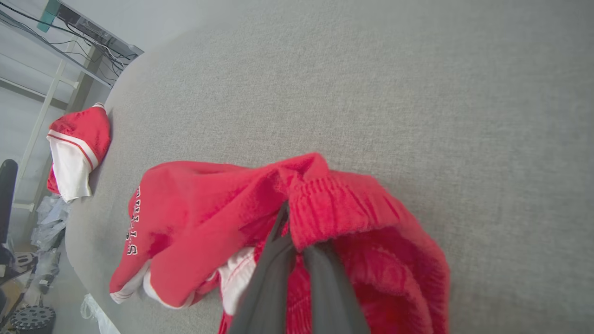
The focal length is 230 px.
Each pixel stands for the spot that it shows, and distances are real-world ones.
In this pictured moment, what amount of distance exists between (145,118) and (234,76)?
18.2cm

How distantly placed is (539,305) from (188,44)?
46.3 cm

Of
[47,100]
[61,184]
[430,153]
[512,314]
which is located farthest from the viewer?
[47,100]

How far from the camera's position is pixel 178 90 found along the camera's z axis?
0.305 m

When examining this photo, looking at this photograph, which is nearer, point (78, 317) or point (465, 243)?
point (465, 243)

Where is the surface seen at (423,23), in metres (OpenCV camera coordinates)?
(0.086, -0.110, 0.151)

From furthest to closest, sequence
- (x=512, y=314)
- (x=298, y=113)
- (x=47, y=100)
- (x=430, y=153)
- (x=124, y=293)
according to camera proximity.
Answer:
1. (x=47, y=100)
2. (x=124, y=293)
3. (x=298, y=113)
4. (x=430, y=153)
5. (x=512, y=314)

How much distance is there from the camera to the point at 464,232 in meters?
0.111

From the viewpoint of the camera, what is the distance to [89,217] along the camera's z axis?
379 millimetres

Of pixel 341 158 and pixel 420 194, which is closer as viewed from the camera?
pixel 420 194

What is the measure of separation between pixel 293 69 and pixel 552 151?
179mm

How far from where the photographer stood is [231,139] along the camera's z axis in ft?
0.711

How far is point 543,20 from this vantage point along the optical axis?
11.6 centimetres

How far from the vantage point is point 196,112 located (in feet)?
0.863

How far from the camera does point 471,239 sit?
0.359ft

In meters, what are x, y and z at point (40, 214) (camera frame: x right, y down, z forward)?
(-1.812, 0.191, 1.543)

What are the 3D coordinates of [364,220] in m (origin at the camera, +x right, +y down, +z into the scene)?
(0.022, 0.011, 0.074)

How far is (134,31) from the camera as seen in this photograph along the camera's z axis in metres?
0.848

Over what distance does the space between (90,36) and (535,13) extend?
6.928ft

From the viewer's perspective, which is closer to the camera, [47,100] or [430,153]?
[430,153]

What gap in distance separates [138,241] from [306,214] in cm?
16.8

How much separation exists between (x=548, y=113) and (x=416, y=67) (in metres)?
0.073

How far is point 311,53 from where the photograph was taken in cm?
19.5
